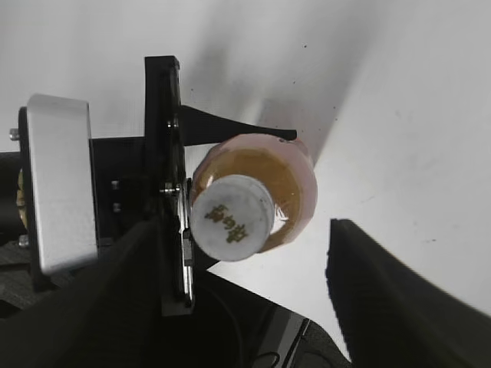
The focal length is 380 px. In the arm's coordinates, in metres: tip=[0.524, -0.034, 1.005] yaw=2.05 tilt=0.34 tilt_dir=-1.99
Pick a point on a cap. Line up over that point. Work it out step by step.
Cap: at (232, 218)
Spot straight below the gripper: (243, 248)
Offset right in the image ≈ -0.003 m
Offset up in the image ≈ 0.011 m
Image right, in the arm's axes = (cos(yaw), sin(yaw)) = (cos(2.05), sin(2.05)) = (-0.461, 0.887)
Image up, in the arm's axes = (-sin(yaw), cos(yaw)) = (-0.887, -0.461)
Move = offset right · image right + offset up · image up = -0.003 · (-0.461, 0.887) + 0.011 · (-0.887, -0.461) = (-0.008, -0.008) m
New position = tip + move = (0.524, -0.034) + (-0.008, -0.008) = (0.516, -0.042) m
Length of the move = √((-0.008)² + (-0.008)²) = 0.011 m
Lined up already (within 0.02 m)? 0.011 < 0.02, so yes
